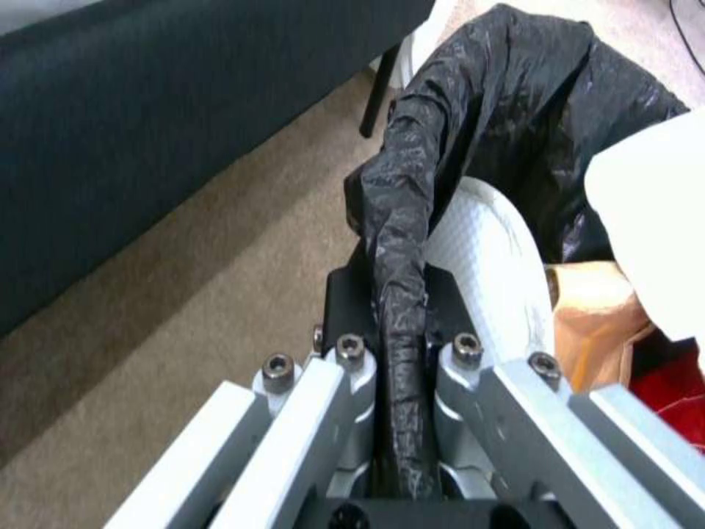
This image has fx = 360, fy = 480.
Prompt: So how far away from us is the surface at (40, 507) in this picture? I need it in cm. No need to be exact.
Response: 36 cm

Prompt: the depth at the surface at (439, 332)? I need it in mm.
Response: 101 mm

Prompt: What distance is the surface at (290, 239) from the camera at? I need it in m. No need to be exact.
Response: 0.56 m

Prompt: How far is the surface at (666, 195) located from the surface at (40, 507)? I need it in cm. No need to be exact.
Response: 54 cm

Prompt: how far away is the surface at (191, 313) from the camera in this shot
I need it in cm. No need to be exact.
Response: 48 cm

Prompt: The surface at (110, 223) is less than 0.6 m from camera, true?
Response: Yes

